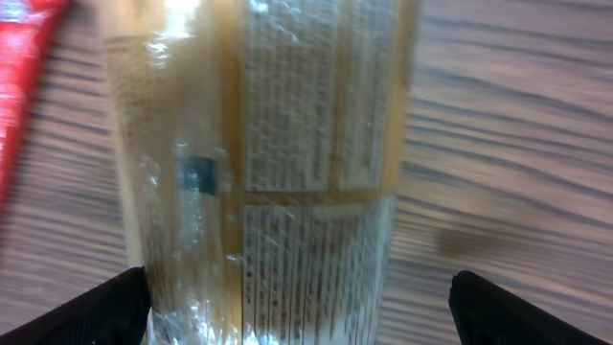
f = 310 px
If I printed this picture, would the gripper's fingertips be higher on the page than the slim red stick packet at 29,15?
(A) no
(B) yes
A
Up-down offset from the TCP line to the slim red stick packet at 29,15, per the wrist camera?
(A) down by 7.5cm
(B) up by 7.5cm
B
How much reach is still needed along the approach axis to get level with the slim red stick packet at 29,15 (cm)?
3.1cm.
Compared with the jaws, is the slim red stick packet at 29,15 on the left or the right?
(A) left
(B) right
A
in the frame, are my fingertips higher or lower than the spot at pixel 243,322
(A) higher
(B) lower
A
